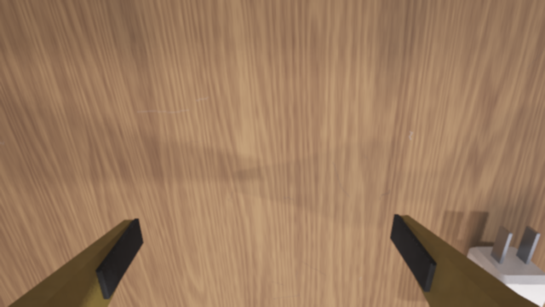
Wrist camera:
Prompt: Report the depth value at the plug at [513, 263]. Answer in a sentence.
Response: It's 14.0 cm away.

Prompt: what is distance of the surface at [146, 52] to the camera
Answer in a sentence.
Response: The depth is 12.4 cm.

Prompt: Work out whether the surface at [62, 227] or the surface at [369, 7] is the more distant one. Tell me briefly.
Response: The surface at [62, 227], by depth.

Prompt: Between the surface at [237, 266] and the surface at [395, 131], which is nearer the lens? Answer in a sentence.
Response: The surface at [395, 131] is closer.

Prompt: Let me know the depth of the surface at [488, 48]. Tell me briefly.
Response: 12.0 cm, roughly.

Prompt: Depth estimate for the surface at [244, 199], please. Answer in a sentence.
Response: That's 14.9 cm.

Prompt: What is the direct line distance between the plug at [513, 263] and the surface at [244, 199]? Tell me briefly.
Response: approx 13.7 cm

